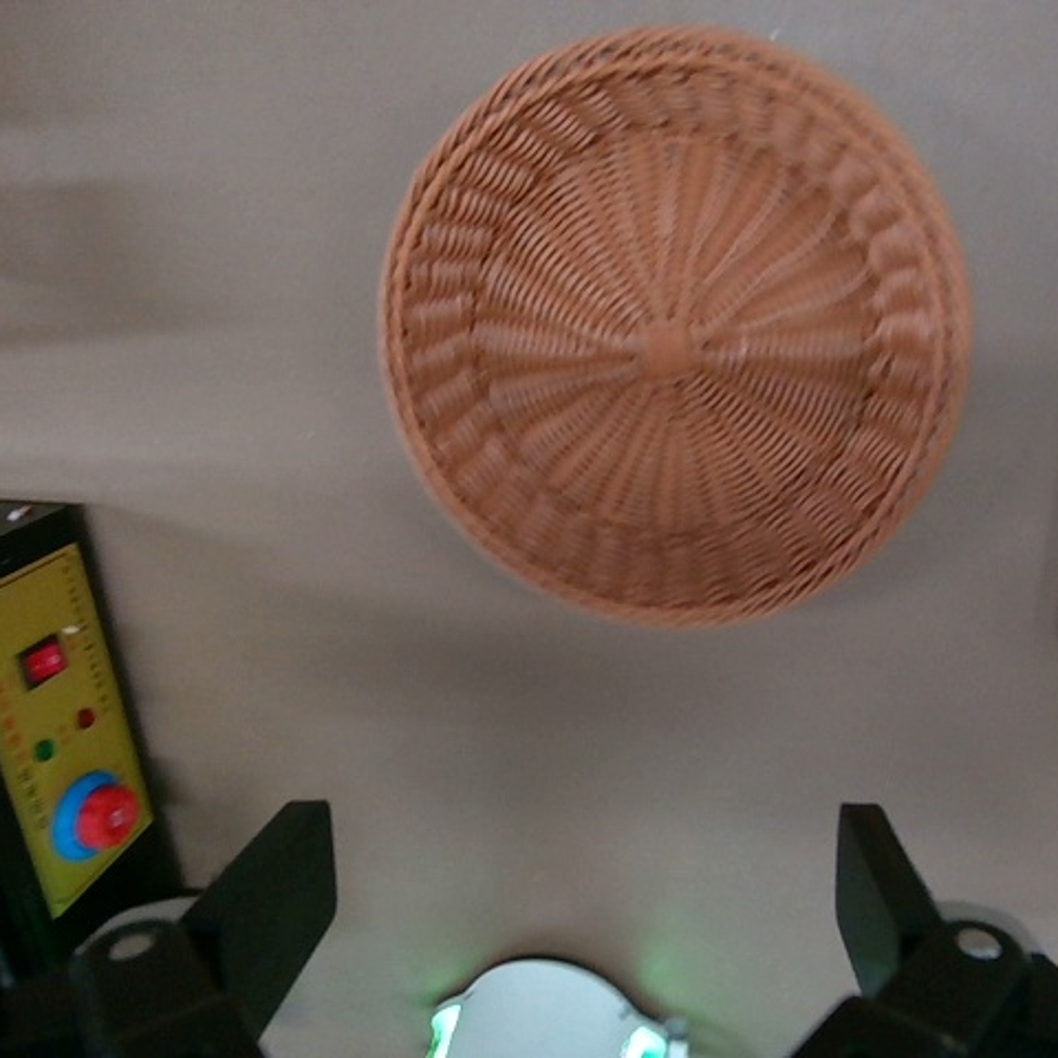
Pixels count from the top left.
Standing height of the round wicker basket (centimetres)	6.0
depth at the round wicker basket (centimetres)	45.8
